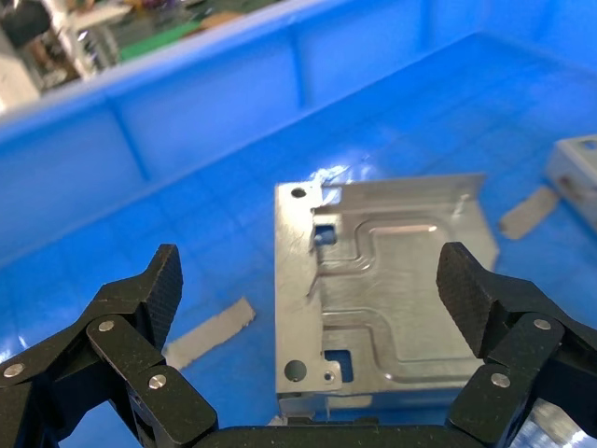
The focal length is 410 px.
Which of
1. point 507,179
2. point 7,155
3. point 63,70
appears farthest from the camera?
point 63,70

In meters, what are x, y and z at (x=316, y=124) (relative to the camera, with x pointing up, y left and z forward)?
(0.081, -0.015, 0.335)

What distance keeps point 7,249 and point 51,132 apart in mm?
90

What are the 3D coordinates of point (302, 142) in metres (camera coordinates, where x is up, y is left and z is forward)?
(0.064, -0.003, 0.322)

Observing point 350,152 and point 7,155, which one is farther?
point 350,152

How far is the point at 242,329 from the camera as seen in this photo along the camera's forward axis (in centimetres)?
22.2

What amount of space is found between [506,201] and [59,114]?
0.28m

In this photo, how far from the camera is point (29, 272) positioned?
10.03 inches

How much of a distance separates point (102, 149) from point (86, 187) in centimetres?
2.9

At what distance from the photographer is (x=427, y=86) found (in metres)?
0.36

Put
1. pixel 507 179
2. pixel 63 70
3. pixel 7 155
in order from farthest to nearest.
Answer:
pixel 63 70
pixel 507 179
pixel 7 155

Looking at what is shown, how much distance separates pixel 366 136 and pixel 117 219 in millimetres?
196

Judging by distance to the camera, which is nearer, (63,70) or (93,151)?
(93,151)

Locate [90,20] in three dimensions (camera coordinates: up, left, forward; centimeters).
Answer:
(89.6, 91.2, 173.8)

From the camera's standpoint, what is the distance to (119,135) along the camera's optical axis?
251mm

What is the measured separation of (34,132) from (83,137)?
0.03 m

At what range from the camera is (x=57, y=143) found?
23.0 cm

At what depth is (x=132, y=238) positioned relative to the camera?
0.27 meters

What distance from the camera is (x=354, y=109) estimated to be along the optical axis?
344 millimetres

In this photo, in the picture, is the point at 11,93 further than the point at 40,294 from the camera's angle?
Yes

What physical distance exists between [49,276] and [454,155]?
0.949ft

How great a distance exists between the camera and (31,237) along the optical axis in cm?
25.8

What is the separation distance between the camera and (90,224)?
0.910ft
